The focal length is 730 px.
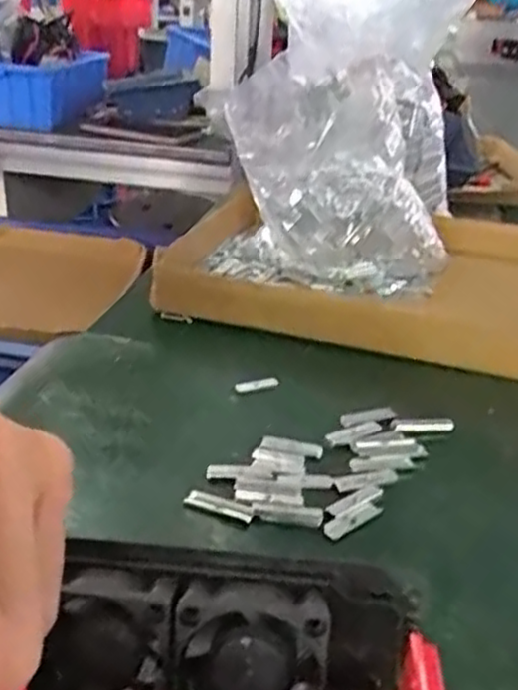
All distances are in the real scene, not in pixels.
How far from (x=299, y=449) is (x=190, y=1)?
1.962 metres

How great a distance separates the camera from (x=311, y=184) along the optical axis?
0.504m

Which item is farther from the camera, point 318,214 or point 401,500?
point 318,214

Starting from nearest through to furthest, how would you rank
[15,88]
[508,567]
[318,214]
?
[508,567] < [318,214] < [15,88]

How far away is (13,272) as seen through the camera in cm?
101.4

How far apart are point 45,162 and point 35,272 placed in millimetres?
150

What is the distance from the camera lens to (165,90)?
1033 millimetres

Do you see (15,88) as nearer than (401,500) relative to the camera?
No

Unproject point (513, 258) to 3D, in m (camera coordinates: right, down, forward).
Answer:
(0.213, -0.072, 0.623)

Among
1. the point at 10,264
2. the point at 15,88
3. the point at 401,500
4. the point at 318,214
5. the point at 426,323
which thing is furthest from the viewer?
the point at 10,264

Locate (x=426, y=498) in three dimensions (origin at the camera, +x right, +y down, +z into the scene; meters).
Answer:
(0.076, 0.070, 0.336)

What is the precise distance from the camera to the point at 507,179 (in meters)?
0.857

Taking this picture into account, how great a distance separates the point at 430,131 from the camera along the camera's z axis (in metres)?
0.594

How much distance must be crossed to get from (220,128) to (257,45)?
0.167m

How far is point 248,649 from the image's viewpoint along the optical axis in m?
0.189

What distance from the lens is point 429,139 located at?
1.954ft

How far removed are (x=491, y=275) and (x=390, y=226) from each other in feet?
0.604

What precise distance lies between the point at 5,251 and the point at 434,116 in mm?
649

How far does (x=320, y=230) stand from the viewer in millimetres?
505

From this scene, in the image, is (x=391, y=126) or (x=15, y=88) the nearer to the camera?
(x=391, y=126)

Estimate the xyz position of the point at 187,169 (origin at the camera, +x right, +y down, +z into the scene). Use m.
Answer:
(-0.090, -0.220, 0.927)

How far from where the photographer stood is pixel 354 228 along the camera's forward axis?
50.3 cm

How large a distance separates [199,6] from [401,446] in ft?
6.371
